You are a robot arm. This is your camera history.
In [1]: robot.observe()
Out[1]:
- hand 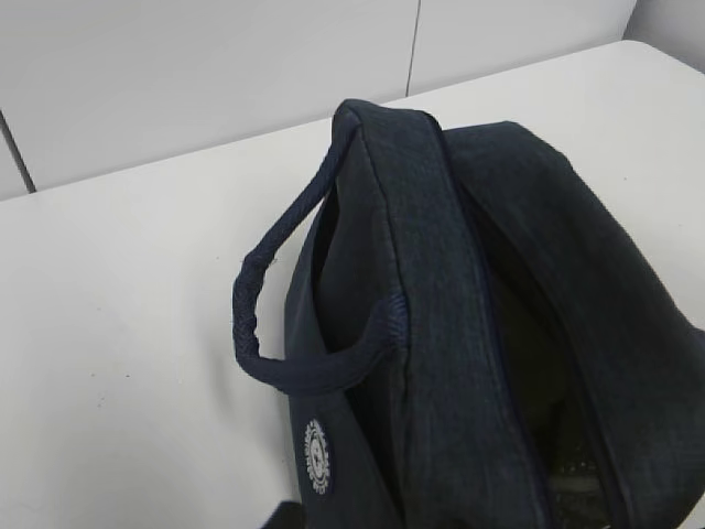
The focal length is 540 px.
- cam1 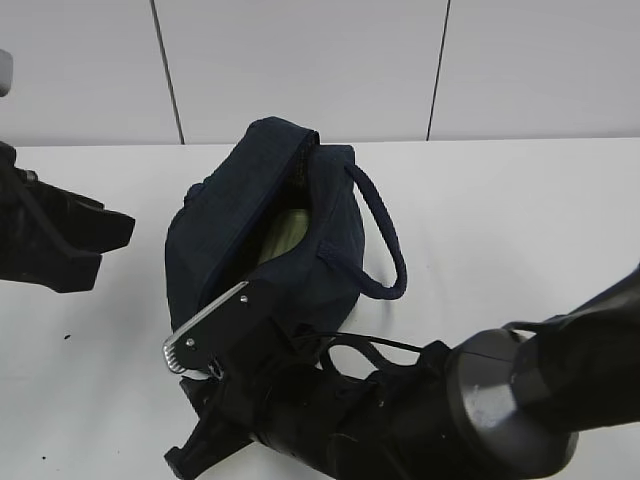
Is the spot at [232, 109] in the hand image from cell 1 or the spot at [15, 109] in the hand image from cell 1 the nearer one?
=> the spot at [15, 109] in the hand image from cell 1
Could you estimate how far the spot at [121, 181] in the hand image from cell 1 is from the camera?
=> 526 mm
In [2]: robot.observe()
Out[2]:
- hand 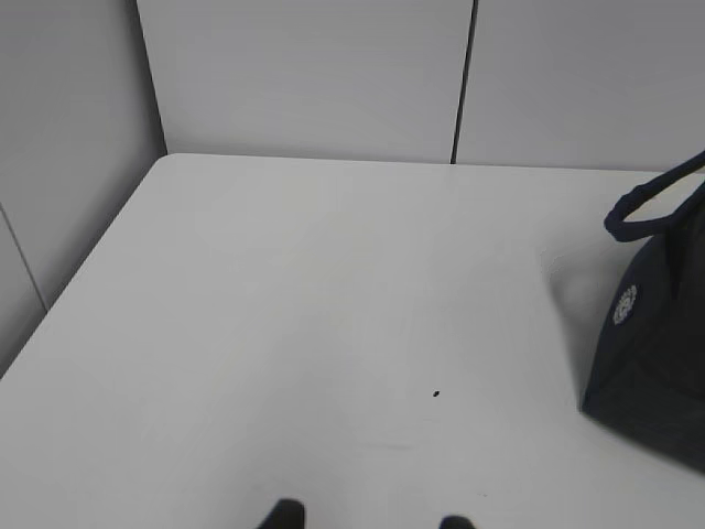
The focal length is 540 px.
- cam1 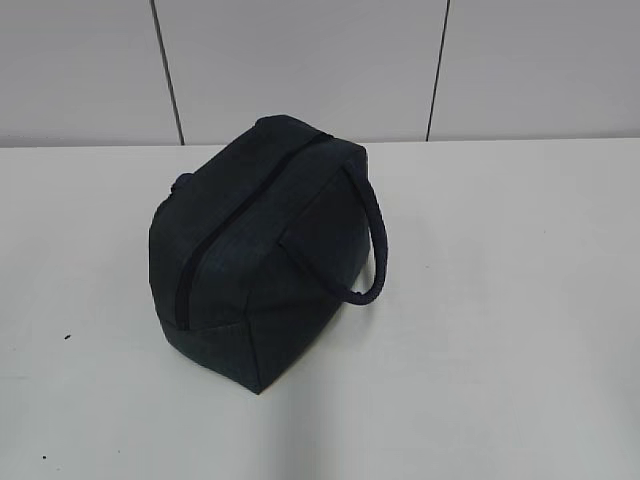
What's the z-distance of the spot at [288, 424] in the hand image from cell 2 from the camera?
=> 454 mm
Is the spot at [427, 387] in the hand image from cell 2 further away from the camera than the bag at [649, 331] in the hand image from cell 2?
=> yes
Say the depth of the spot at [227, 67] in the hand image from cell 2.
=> 729 mm
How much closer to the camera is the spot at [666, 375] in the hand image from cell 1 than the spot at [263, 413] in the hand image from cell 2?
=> 267 mm
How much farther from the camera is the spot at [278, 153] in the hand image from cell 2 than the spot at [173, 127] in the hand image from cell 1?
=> 266 mm
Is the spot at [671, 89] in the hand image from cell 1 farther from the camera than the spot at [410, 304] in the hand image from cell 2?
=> yes
